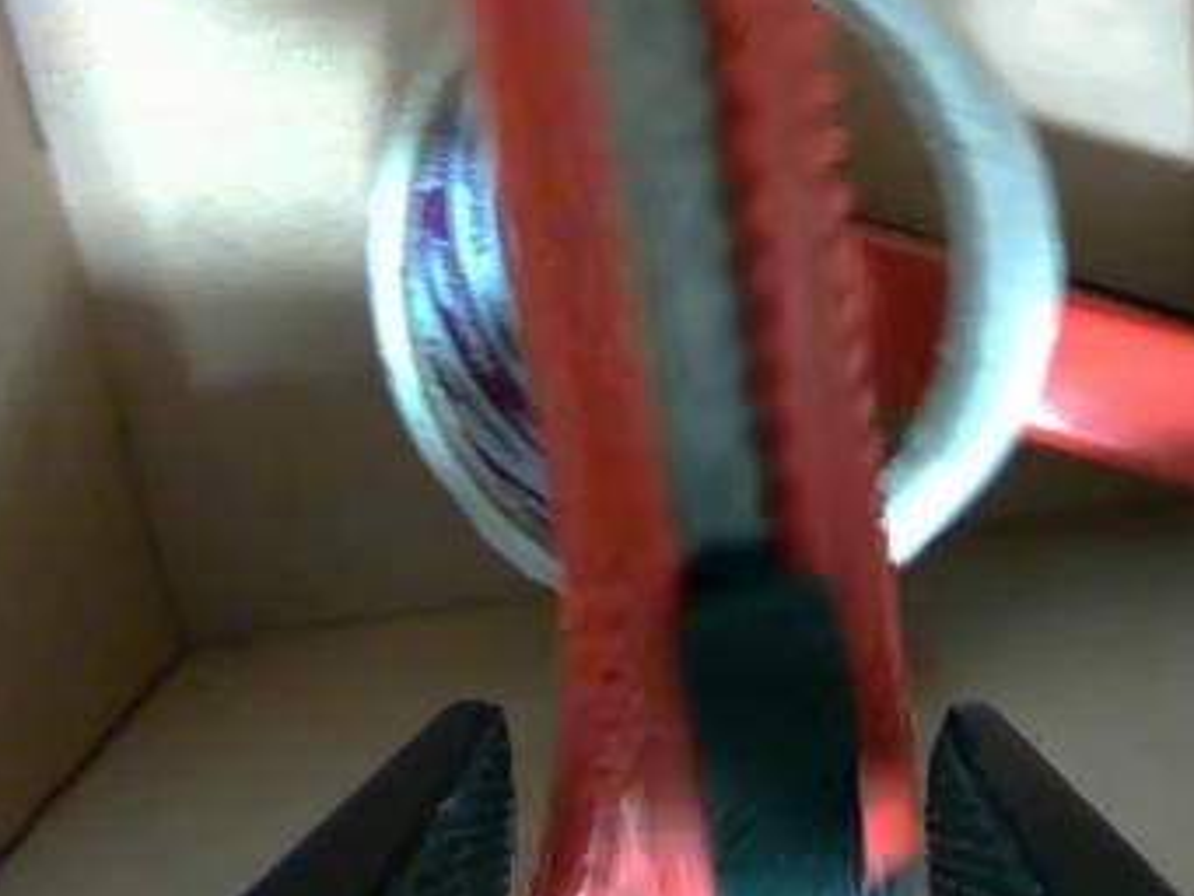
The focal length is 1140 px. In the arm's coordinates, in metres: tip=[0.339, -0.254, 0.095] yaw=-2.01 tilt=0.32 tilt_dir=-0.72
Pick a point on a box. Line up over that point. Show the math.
Box: pixel (50, 589)
Going straight down, the gripper lands at: (698, 766)
Gap right in the image: about -0.088 m
Gap up in the image: about -0.010 m (as if seen from straight overhead; perspective puts the point's pixel above the landing spot)
Image right, in the arm's axes = (cos(yaw), sin(yaw)) = (cos(-2.01), sin(-2.01)) = (-0.425, -0.905)
Image up, in the arm's axes = (-sin(yaw), cos(yaw)) = (0.905, -0.425)
Move = gap right * image right + gap up * image up = -0.088 * (-0.425, -0.905) + (-0.010) * (0.905, -0.425) = (0.028, 0.084) m
New position = tip + move = (0.339, -0.254) + (0.028, 0.084) = (0.367, -0.170) m
Length of the move = sqrt(0.028^2 + 0.084^2) = 0.089 m
Lined up before moving (within 0.02 m)? 0.089 >= 0.02, so no
